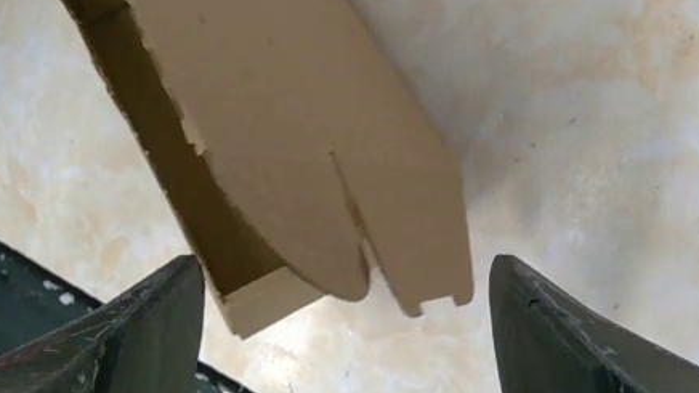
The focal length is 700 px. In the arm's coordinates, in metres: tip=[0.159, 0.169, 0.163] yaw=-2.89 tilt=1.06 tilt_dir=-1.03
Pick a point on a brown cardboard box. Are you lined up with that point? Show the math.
Brown cardboard box: pixel (305, 166)
Going straight down, the gripper lands at: (525, 262)
Offset right in the picture ~ -0.023 m
Offset up in the picture ~ 0.024 m
Picture right, in the arm's axes = (cos(yaw), sin(yaw)) = (cos(-2.89), sin(-2.89)) = (-0.969, -0.249)
Picture up, in the arm's axes = (-sin(yaw), cos(yaw)) = (0.249, -0.969)
Move = offset right * picture right + offset up * picture up = -0.023 * (-0.969, -0.249) + 0.024 * (0.249, -0.969) = (0.028, -0.018) m
New position = tip + move = (0.159, 0.169) + (0.028, -0.018) = (0.187, 0.151) m
Length of the move = sqrt(0.028**2 + (-0.018)**2) = 0.033 m
Lined up (within 0.02 m)? 0.033 >= 0.02, so no
